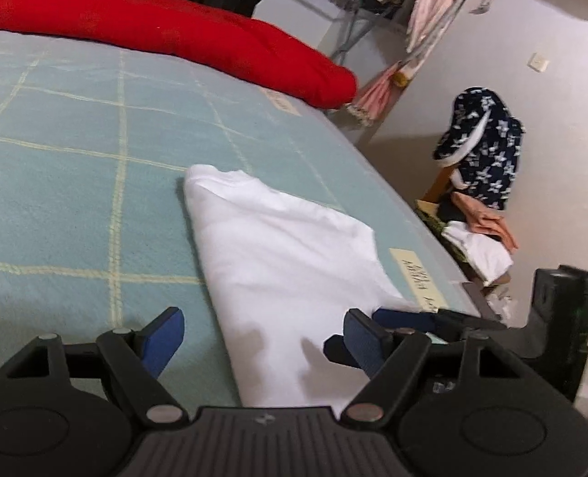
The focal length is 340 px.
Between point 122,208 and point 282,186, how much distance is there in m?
0.234

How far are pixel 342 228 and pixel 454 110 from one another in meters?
1.044

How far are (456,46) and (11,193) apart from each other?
1962 mm

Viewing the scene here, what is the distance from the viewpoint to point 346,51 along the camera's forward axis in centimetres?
217.0

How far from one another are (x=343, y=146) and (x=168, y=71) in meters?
0.426

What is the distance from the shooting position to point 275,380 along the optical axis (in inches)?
8.62

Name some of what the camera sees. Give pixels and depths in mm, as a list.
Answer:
- red quilt (122, 17): 528 mm
- bed (39, 180): 230 mm
- paper label (416, 279): 474 mm

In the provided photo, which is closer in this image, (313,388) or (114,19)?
(313,388)

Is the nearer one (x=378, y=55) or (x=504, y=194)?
(x=504, y=194)

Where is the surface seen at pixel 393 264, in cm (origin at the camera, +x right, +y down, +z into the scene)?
(14.0, 3.7, 46.6)

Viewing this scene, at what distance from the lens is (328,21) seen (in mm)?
2270

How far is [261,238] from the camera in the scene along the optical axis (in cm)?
30.4

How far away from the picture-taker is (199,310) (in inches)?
9.40

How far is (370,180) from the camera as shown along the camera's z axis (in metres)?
0.699

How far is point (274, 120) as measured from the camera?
0.661 m

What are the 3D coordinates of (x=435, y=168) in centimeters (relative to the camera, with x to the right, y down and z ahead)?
(71.4, -34.8, 158.5)

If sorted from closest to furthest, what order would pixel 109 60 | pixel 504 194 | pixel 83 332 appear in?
pixel 83 332, pixel 109 60, pixel 504 194

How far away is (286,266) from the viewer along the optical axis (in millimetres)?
299
